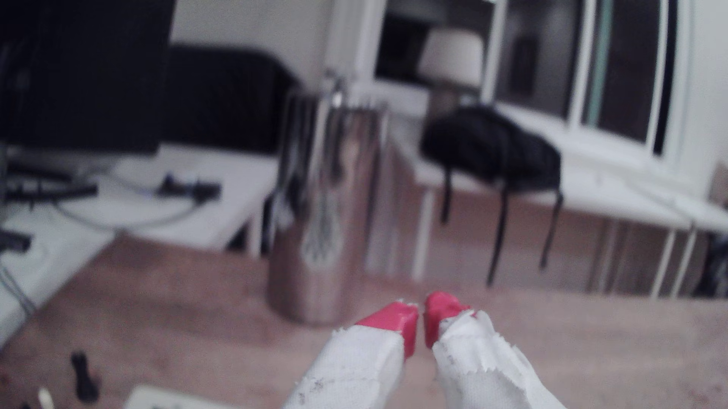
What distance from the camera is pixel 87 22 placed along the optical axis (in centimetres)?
33.9

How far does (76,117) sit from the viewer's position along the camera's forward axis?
1.205ft

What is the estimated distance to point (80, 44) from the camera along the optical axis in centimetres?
34.4

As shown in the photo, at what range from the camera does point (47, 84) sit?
347 millimetres

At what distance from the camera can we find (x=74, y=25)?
1.101ft

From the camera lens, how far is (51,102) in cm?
35.5

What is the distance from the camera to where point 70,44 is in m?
0.341

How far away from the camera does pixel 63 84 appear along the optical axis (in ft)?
1.156
